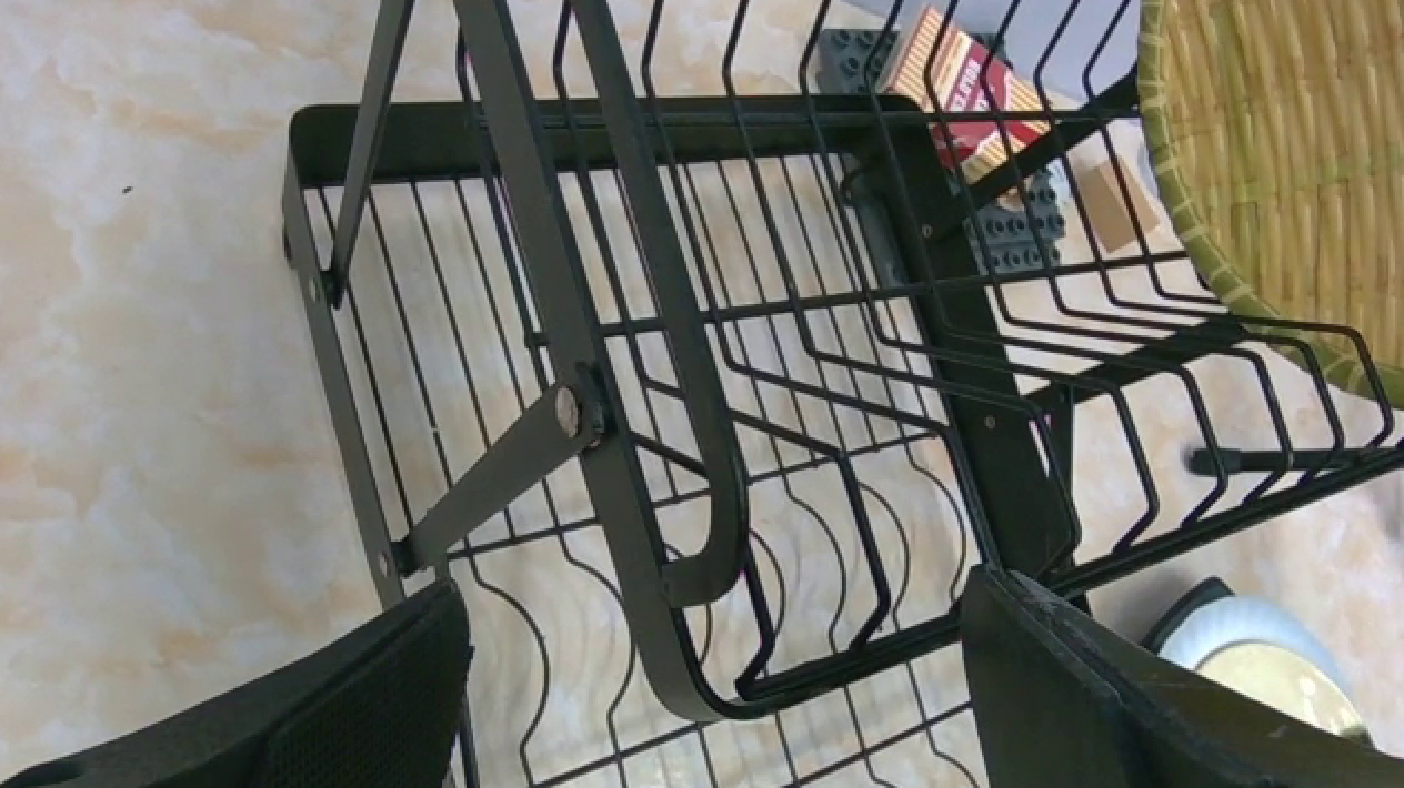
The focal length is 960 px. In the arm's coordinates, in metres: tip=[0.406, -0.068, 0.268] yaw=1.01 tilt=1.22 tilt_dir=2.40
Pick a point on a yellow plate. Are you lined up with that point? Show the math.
Yellow plate: at (1391, 160)
Where the gripper would land if lowered vertically: (437, 699)
Gap right in the picture ≈ 0.164 m
Gap up in the picture ≈ 0.115 m
Picture right, in the arm's axes = (cos(yaw), sin(yaw)) = (cos(1.01), sin(1.01)) = (0.532, 0.847)
Picture up, in the arm's axes = (-sin(yaw), cos(yaw)) = (-0.847, 0.532)
Move = gap right × picture right + gap up × picture up = 0.164 × (0.532, 0.847) + 0.115 × (-0.847, 0.532) = (-0.010, 0.200) m
New position = tip + move = (0.406, -0.068) + (-0.010, 0.200) = (0.396, 0.132) m
Distance to move = √((-0.010)² + 0.200²) = 0.200 m
Lined up (within 0.02 m)? 0.200 ≥ 0.02, so no
